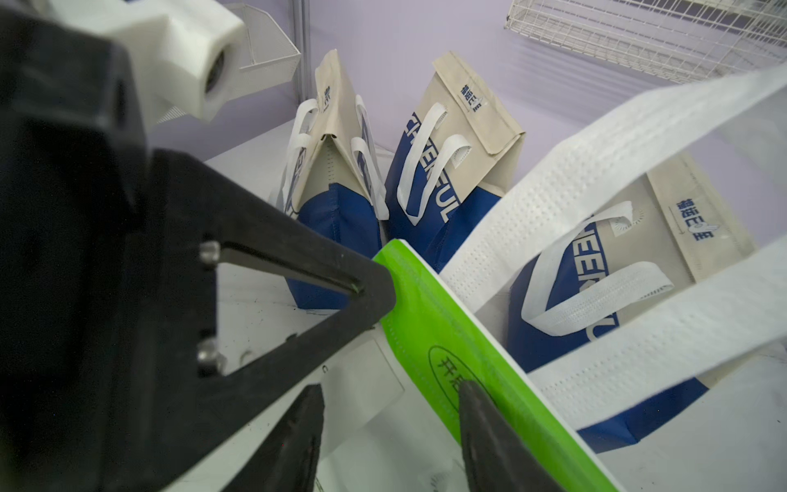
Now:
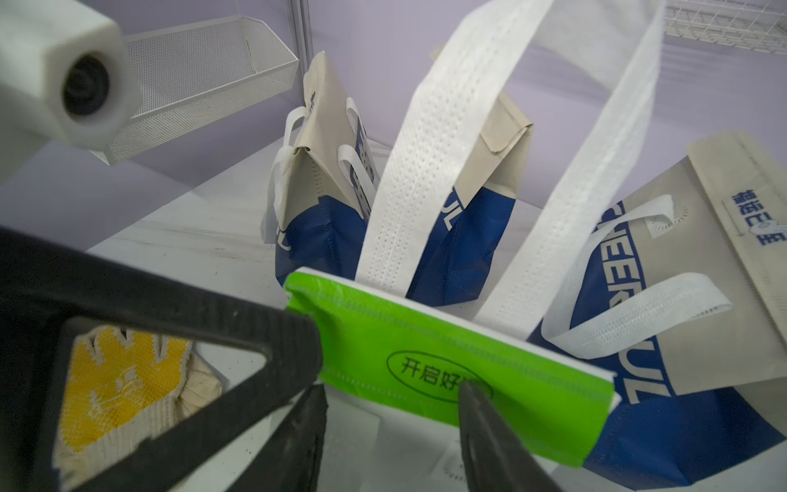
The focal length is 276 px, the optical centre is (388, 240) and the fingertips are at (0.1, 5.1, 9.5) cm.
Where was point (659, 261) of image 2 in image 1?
[619, 254]
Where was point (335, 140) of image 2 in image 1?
[349, 132]
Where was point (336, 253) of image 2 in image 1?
[339, 239]
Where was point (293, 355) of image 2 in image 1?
[379, 290]
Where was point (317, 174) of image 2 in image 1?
[330, 161]
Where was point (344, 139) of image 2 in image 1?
[355, 132]
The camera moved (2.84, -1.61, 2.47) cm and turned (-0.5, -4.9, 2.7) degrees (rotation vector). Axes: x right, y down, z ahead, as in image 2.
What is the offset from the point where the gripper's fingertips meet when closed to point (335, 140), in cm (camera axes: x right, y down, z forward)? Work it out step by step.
Same point in image 1: (349, 132)
Lens distortion: small
Corrected for the turn = (349, 132) rotated by (0.5, 4.9, -2.7) degrees = (368, 132)
Parallax in x = 368 - 335 = 33 px
Pixels from centre = 368 - 388 = -20 px
Depth = (focal length * move right - pixels from centre * move ahead) / parallax = (276 * 2.84 - (-20) * 2.47) / 33 = (783.84 - (-49.4)) / 33 = 833.24 / 33 = 25.2 cm
Right of the camera: about -4.9 cm
Down from the camera: about -8.5 cm
Offset = (right, down, depth) - fingertips = (-4.9, -8.5, 25.2) - (0.1, 5.1, 9.5) = (-5.0, -13.6, 15.7) cm
Between the fingers? no
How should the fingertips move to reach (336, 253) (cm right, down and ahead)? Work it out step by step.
Same point in image 1: (339, 239)
Lens distortion: small
Corrected for the turn = (339, 239) rotated by (0.5, 4.9, -2.7) degrees = (363, 238)
Parallax in x = 363 - 336 = 27 px
Pixels from centre = 363 - 388 = -25 px
Depth = (focal length * move right - pixels from centre * move ahead) / parallax = (276 * 2.84 - (-25) * 2.47) / 27 = (783.84 - (-61.75)) / 27 = 845.59 / 27 = 31.3 cm
Right of the camera = (x - centre x) * depth / focal length = (336 - 388) * 31.3 / 276 = -5.9 cm
Down from the camera = (y - centre y) * depth / focal length = (253 - 240) * 31.3 / 276 = 1.5 cm
Offset = (right, down, depth) - fingertips = (-5.9, 1.5, 31.3) - (0.1, 5.1, 9.5) = (-6.0, -3.6, 21.8) cm
Between the fingers? no
